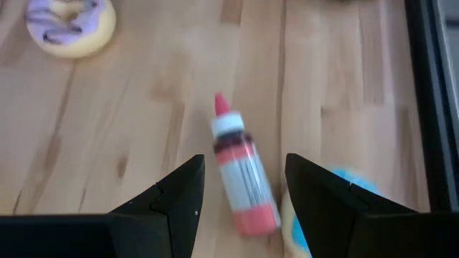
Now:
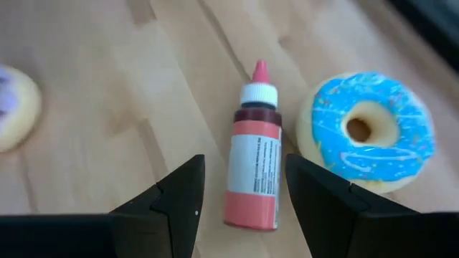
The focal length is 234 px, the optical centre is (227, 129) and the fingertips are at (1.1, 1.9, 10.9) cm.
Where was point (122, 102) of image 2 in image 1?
[173, 78]
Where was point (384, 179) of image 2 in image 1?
out of view
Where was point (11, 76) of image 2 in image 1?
[102, 3]
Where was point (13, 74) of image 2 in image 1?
[104, 2]
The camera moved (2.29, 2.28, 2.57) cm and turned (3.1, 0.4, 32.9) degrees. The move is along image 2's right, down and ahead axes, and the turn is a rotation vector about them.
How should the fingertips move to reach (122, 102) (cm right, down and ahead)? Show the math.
In image 1: (173, 78)
Lens distortion: small
With the camera's turn undone = (173, 78) rotated by (-3.1, -0.4, -32.9) degrees = (156, 128)
Disparity in x = 156 - 122 = 34 px
Pixels from centre = 156 - 227 = -71 px
Depth = (focal length * move right - pixels from centre * move ahead) / disparity = (234 * 2.29 - (-71) * 2.57) / 34 = (535.86 - (-182.47)) / 34 = 718.33 / 34 = 21.1 cm
Right of the camera = (x - centre x) * depth / focal length = (122 - 227) * 21.1 / 234 = -9.5 cm
Down from the camera = (y - centre y) * depth / focal length = (102 - 129) * 21.1 / 234 = -2.4 cm
From the fingertips = (right, down, depth) - fingertips = (-9.5, -2.4, 21.1) - (1.1, 1.9, 10.9) = (-10.6, -4.3, 10.2) cm
Between the fingers? no
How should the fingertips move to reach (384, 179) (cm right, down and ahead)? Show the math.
In image 1: out of view, so can't triangulate
Depth by eye ≈ 13.5 cm
Right of the camera = (x - centre x) * depth / focal length = (384 - 227) * 13.5 / 234 = 9.1 cm
Down from the camera = (y - centre y) * depth / focal length = (179 - 129) * 13.5 / 234 = 2.9 cm
From the fingertips = (right, down, depth) - fingertips = (9.1, 2.9, 13.5) - (1.1, 1.9, 10.9) = (8.0, 1.0, 2.6) cm
Between the fingers? no
